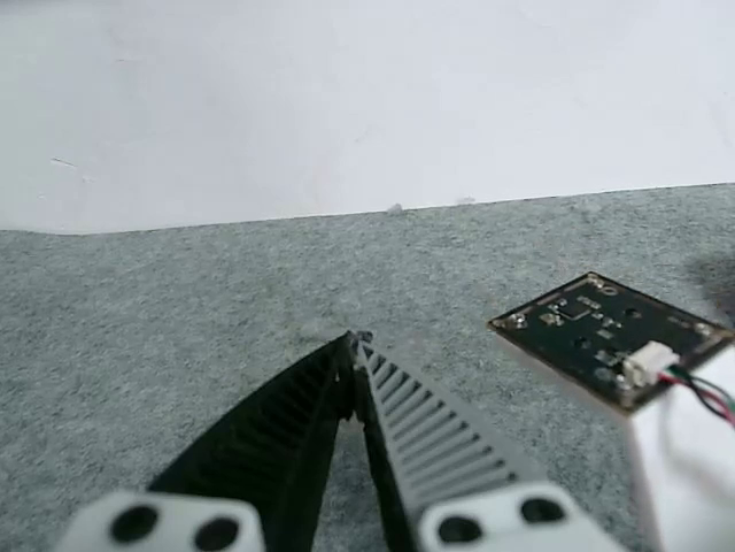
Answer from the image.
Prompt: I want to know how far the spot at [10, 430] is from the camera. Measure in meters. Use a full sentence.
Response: The spot at [10, 430] has a depth from the camera of 0.302 meters.

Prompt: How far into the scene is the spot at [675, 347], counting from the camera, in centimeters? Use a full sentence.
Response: The distance from the camera to the spot at [675, 347] is 12.5 centimeters.

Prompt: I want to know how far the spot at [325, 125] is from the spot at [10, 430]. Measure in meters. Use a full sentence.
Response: As the crow flies, the spot at [325, 125] to the spot at [10, 430] is 0.310 meters.

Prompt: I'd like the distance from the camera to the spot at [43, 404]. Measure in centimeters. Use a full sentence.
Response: The camera sees the spot at [43, 404] at a depth of 31.8 centimeters.

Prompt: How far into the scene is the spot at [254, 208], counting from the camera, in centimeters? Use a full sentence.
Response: The spot at [254, 208] is at a depth of 49.0 centimeters.

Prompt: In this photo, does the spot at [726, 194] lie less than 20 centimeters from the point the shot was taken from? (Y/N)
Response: N.

